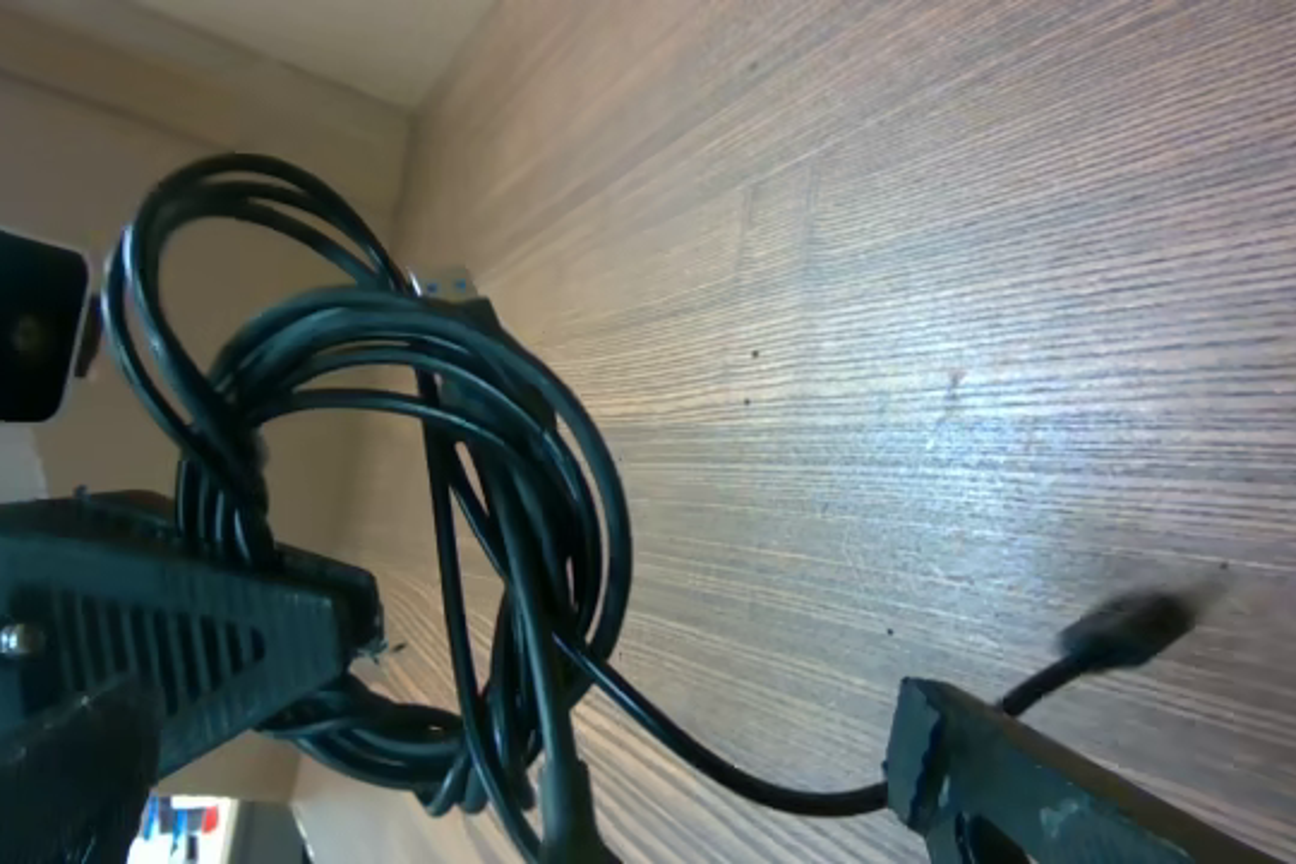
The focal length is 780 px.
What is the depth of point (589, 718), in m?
0.358
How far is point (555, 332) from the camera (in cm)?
46.2
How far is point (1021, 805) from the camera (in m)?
0.073
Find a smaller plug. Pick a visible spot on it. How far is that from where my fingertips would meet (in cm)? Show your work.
Where the fingertips would meet: pixel (532, 716), depth ≈ 9.5 cm
Smaller plug: pixel (1126, 630), depth ≈ 17.4 cm
Ahead = object depth - fingertip depth = 17.4 - 9.5 = 7.9 cm
Right of the fingertips ≈ 13.4 cm
Down from the fingertips ≈ 1.0 cm
Total distance = sqrt(ahead^2 + right^2 + down^2) = sqrt(7.9^2 + 13.4^2 + 1.0^2) = 15.6 cm
